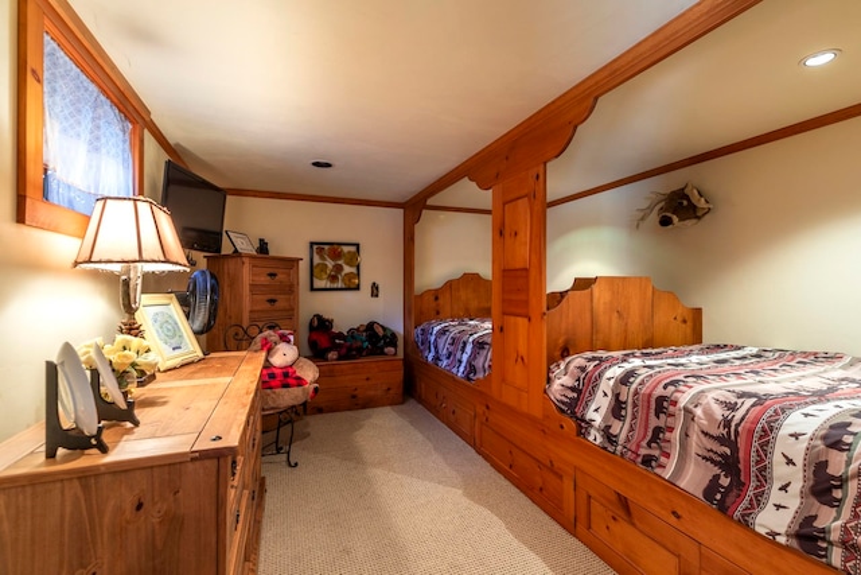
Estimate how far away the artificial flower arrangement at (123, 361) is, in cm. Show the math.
Opposite edges: (82, 362), (158, 362)
Actual size ≈ 21.5 cm
Size in the image = 158 − 82 = 76 px
Focal length ≈ 380 px
Distance from the camera = focal length × actual size / size in the image = 380 × 21.5 / 76 = 107.5 cm
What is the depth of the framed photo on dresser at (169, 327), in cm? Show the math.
Opposite edges: (146, 293), (180, 367)
Actual size ≈ 34.6 cm
Size in the image = √((180 − 146)² + (367 − 293)²) = 81 px
Distance from the camera = focal length × actual size / size in the image = 380 × 34.6 / 81 = 162.3 cm
